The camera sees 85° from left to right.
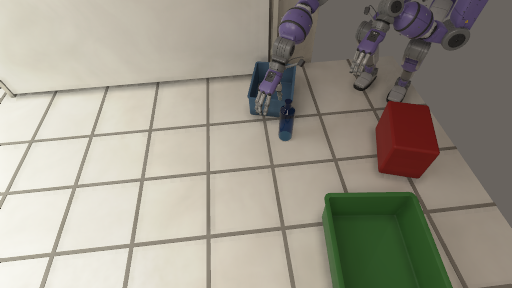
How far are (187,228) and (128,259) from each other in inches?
9.40

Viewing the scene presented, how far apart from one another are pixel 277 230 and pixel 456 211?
0.75 metres

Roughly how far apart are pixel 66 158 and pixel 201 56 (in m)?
0.86

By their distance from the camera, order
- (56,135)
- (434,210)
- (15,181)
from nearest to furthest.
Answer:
(434,210)
(15,181)
(56,135)

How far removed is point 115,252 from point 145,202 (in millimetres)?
221

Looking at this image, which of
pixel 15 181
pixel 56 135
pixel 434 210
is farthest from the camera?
pixel 56 135

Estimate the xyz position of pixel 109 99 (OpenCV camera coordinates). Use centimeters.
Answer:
(-84.7, -25.7, 162.8)

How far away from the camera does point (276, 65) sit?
103.9 cm

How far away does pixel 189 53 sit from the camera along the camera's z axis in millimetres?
1559

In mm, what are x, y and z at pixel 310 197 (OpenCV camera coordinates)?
(236, 232, 1218)

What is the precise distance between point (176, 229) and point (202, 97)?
781 mm

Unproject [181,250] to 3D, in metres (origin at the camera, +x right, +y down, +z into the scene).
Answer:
(-0.288, 0.412, 1.089)

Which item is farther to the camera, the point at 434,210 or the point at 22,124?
the point at 22,124

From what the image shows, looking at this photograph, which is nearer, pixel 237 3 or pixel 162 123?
pixel 237 3

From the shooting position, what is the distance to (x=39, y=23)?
134.6cm

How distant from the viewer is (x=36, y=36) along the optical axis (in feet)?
4.57

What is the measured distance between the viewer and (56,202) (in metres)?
1.23

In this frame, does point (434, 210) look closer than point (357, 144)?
Yes

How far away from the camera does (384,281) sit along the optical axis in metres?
1.00

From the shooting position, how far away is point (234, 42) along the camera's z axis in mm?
1536

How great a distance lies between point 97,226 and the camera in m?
1.16

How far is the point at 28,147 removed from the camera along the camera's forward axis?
1414 mm

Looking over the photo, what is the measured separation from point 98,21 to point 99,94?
0.45 metres
